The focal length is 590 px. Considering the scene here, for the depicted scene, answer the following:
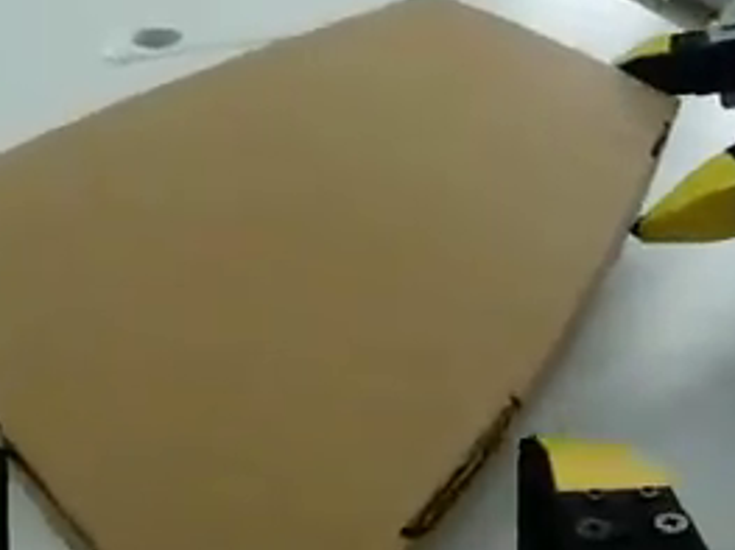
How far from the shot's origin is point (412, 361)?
0.13 m

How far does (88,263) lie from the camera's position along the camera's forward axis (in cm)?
12.5

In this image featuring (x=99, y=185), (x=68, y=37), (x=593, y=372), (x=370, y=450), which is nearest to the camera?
(x=370, y=450)

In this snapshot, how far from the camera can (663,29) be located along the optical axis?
667mm

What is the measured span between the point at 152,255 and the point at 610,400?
0.20 m

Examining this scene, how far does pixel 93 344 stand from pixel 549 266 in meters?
0.11

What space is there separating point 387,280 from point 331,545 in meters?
0.07

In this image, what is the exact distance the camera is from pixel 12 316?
11.1cm

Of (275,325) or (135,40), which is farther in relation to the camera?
(135,40)

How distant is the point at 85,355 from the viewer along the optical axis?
0.11 meters

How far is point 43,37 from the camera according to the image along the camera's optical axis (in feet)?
1.28

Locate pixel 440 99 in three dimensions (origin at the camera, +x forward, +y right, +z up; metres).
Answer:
(0.209, 0.028, 0.063)

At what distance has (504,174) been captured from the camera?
18.2cm

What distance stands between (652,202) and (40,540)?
37.5 cm

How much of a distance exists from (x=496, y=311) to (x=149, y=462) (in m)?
0.09

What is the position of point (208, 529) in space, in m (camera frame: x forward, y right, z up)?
(0.092, -0.025, -0.044)

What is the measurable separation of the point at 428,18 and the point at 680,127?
0.30 meters

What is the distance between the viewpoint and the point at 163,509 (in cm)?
9.3

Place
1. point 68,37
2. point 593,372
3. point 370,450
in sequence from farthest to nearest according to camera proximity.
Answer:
1. point 68,37
2. point 593,372
3. point 370,450

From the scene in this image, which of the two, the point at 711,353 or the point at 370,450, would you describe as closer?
the point at 370,450

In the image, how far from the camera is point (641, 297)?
293 millimetres

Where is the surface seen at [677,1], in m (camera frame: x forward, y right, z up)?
(3.707, 2.461, 1.908)

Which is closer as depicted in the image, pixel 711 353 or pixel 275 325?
pixel 275 325
